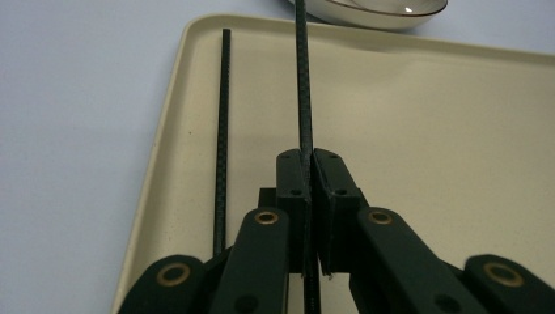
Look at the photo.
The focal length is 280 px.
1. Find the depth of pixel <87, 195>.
12.1 centimeters
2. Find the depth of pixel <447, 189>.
15.5 centimeters
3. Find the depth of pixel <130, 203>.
12.3 centimeters
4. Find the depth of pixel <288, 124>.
16.4 centimeters
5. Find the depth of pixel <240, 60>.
19.5 centimeters
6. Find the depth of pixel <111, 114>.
15.1 centimeters
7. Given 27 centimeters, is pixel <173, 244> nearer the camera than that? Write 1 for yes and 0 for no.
1
